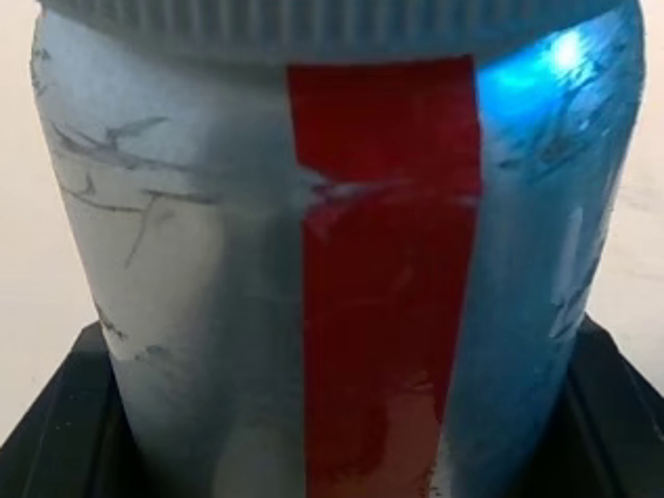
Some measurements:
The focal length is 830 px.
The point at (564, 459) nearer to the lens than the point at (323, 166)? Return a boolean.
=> false
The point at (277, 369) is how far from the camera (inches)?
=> 3.1
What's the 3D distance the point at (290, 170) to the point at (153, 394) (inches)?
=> 1.4
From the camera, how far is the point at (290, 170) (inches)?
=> 2.6
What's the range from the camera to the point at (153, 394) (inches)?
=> 3.5
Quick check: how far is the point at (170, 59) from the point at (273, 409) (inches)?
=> 1.4
